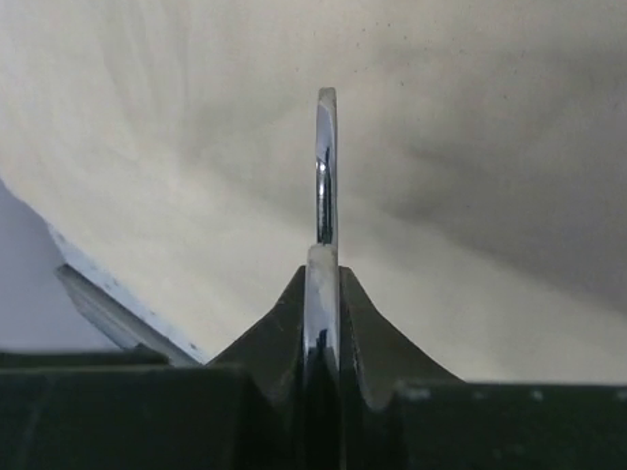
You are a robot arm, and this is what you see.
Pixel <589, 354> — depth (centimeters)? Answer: 14.2 cm
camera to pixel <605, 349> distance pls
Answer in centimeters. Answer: 13.7 cm
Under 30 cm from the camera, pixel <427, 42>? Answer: yes
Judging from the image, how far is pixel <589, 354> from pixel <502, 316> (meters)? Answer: 0.025 m
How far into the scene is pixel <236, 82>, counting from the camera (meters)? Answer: 0.189 m
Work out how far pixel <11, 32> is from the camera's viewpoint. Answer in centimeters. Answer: 32.9 cm
